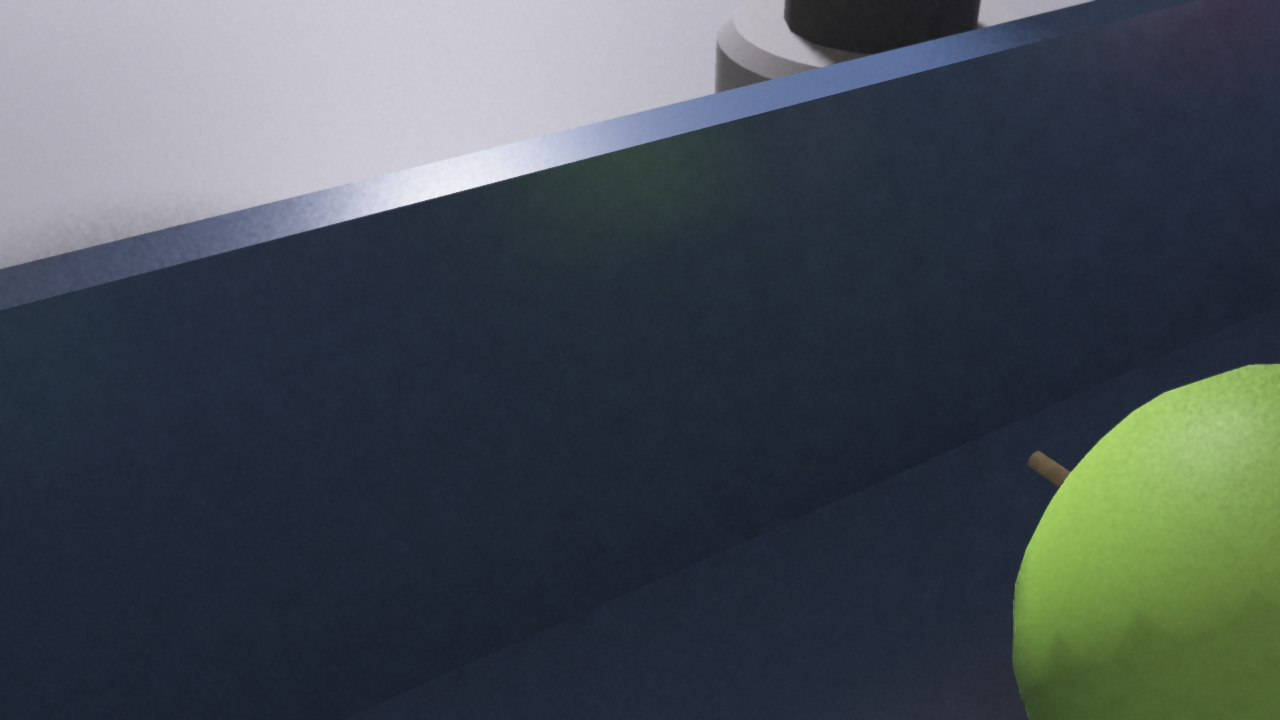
the surface at <678, 418> distance from viewpoint: 18.1cm.
distance from camera to the surface at <721, 429>: 18.7cm.
the surface at <796, 331> depth from viewpoint: 18.6cm.
the surface at <573, 685> camera distance: 17.7cm.
more distant of the surface at <712, 47> / the surface at <787, 88>: The surface at <712, 47>.
